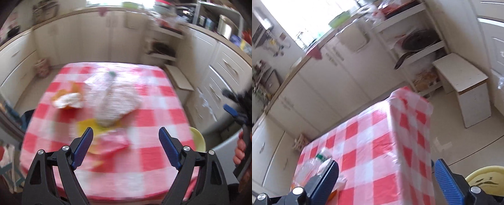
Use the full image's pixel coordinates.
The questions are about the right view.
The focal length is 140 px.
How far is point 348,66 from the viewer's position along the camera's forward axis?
1133mm

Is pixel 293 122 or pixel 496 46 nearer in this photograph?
pixel 496 46

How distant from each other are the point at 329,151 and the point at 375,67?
845 millimetres

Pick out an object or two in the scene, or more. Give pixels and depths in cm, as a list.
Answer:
- yellow bin (499,178): 25.0 cm

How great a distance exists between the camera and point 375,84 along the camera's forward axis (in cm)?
123.1

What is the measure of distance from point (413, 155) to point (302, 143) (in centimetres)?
144.0

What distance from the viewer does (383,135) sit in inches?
13.43

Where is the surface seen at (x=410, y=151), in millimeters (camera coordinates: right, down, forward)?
(91, 135, 368)

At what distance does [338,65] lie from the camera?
1124mm

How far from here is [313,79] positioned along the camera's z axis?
1.181 metres

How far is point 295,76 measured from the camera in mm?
1146

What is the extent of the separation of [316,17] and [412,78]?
4.557 ft

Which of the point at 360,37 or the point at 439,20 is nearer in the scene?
the point at 439,20

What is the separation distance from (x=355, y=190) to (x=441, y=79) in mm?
825

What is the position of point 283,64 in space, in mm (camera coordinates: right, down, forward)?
(-1291, -572, 1570)

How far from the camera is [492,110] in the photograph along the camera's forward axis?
597mm

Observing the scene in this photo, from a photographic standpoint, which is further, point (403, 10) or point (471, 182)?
point (403, 10)

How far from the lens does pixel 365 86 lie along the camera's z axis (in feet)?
4.072
